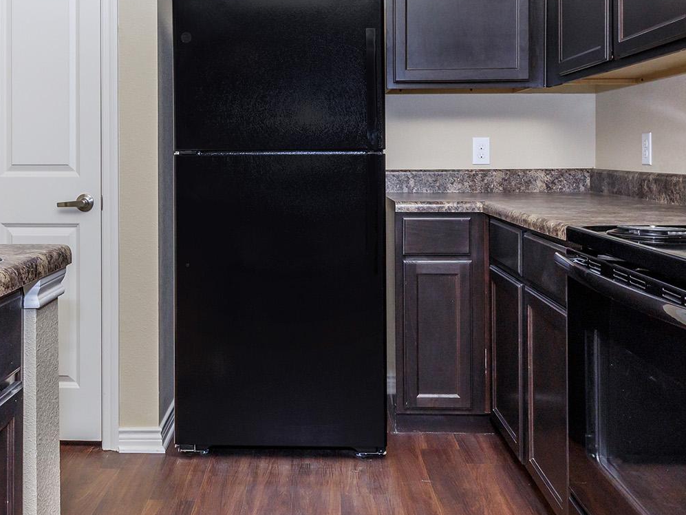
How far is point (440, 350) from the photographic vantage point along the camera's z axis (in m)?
3.18

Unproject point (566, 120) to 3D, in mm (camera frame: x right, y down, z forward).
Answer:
(1019, -648, 3745)

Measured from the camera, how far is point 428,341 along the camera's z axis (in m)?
3.17

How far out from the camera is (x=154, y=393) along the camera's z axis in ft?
10.0

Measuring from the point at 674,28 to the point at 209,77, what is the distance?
154 centimetres

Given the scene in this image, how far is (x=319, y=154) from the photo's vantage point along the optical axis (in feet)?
9.47

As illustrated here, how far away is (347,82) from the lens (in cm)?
287

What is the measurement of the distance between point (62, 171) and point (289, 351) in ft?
3.58

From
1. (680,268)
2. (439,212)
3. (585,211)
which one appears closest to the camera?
(680,268)

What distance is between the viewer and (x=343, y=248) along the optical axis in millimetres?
2945

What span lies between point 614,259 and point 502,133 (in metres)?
2.04

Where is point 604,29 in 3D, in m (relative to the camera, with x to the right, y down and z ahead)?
(0.86, -0.77, 2.68)

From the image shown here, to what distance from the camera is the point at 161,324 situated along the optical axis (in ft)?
10.1

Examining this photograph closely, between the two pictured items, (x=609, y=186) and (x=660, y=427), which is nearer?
(x=660, y=427)

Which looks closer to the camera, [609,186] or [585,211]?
[585,211]

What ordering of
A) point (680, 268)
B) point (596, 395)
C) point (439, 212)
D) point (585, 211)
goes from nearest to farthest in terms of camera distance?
point (680, 268)
point (596, 395)
point (585, 211)
point (439, 212)

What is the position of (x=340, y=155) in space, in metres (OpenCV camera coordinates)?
(-0.01, -0.38, 2.89)

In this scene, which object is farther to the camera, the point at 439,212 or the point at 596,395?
the point at 439,212

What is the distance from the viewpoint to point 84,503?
103 inches

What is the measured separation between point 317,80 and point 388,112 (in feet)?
2.81

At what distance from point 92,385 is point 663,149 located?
2.33 metres

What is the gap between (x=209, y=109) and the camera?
2864 mm

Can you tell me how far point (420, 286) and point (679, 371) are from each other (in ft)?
5.55
